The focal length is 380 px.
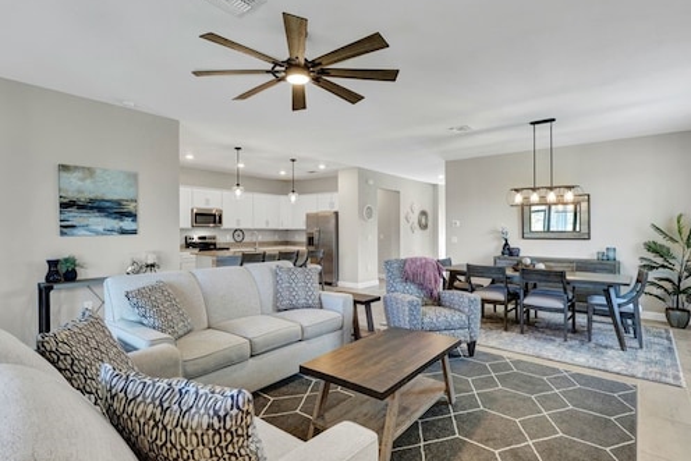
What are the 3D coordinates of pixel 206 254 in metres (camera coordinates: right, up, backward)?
(-2.45, -0.42, -6.59)

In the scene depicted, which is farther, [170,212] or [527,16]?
[170,212]

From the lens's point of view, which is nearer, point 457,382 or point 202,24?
point 202,24

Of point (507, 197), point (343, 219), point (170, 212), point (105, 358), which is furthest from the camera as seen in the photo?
point (343, 219)

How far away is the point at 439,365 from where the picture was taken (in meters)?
3.56

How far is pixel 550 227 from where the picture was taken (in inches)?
241

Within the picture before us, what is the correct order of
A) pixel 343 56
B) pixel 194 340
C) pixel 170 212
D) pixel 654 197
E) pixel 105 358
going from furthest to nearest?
pixel 654 197, pixel 170 212, pixel 194 340, pixel 343 56, pixel 105 358

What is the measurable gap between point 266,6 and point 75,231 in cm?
308

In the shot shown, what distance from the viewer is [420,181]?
10482 mm

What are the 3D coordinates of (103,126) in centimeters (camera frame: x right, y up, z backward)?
(-260, 112, -401)

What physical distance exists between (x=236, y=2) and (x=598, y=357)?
4.40 m

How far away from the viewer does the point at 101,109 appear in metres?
3.98

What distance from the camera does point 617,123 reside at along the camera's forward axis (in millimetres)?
4833

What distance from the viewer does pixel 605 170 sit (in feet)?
19.0

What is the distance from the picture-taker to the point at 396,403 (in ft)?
6.81

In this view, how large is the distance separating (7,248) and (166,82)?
2.11 metres

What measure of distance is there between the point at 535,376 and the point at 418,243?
7.16 m

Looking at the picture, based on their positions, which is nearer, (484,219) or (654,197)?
(654,197)

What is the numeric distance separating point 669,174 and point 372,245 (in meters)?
5.21

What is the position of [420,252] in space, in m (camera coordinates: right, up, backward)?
(2.05, -0.63, -10.53)

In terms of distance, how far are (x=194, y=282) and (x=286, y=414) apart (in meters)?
1.37

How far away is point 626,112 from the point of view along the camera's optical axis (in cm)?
438

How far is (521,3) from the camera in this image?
7.63 ft
